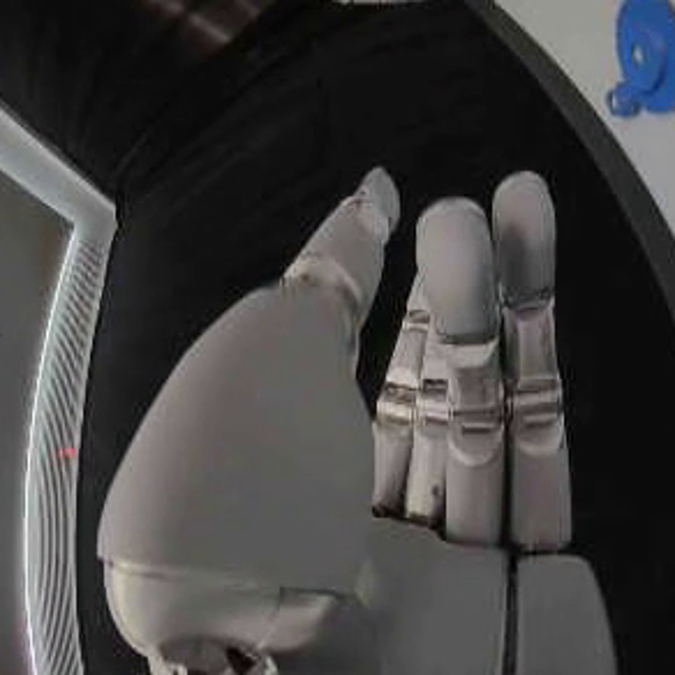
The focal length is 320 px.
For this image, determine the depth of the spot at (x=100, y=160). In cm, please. 124.2 centimetres
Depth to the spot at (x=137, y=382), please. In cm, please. 98.4 centimetres
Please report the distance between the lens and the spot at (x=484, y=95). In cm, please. 67.1 centimetres
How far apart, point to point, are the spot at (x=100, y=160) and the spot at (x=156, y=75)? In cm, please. 51.3 centimetres
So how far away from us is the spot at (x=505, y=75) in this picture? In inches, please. 24.7 inches
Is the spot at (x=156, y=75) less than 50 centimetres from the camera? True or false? false
